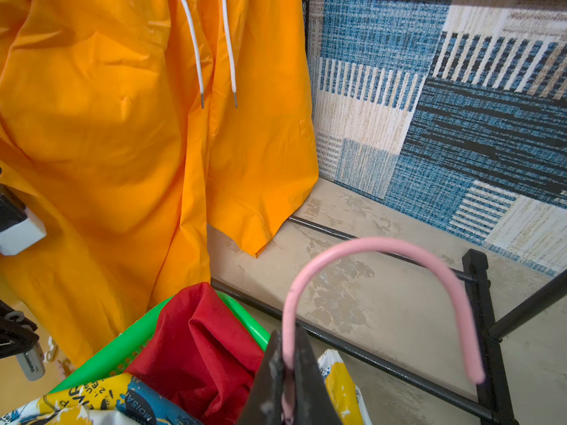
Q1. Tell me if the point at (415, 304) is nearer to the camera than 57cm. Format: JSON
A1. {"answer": true}

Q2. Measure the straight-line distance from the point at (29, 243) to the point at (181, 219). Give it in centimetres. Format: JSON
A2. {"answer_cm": 16.9}

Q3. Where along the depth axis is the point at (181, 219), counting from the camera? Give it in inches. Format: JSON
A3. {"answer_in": 14.6}

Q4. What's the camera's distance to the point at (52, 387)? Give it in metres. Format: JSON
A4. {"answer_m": 0.300}

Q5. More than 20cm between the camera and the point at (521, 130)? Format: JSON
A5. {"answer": true}

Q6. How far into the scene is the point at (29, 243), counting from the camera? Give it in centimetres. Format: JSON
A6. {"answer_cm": 21.9}

